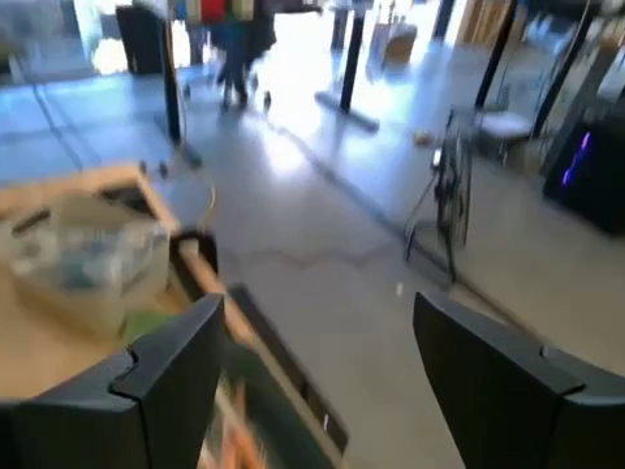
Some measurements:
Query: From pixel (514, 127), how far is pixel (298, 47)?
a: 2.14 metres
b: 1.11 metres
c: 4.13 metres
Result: a
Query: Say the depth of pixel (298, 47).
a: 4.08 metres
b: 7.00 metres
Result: a
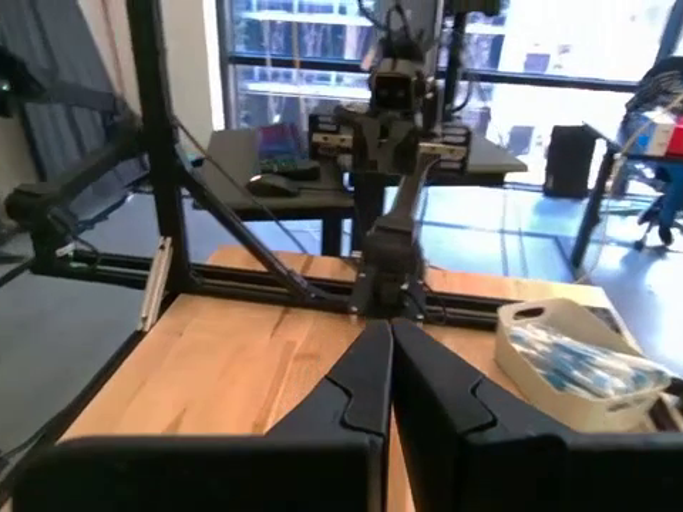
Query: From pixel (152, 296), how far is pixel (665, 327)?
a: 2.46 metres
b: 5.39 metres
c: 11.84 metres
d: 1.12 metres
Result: a
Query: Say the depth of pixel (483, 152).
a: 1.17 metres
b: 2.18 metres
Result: a
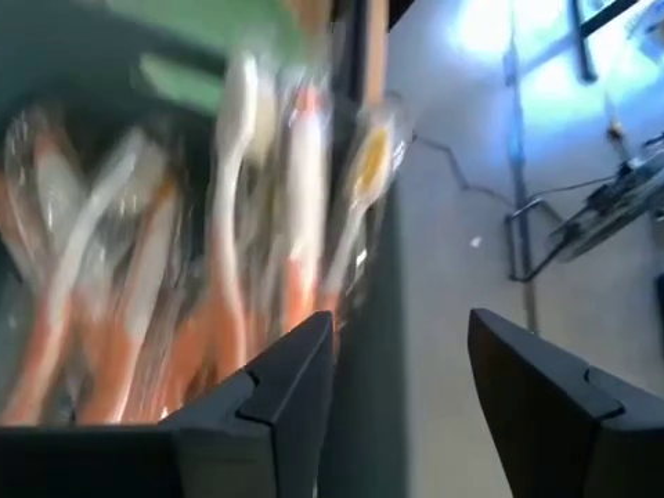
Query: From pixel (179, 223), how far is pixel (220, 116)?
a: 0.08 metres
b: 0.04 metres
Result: b
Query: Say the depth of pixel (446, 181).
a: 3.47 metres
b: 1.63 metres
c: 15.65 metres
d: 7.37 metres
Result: b
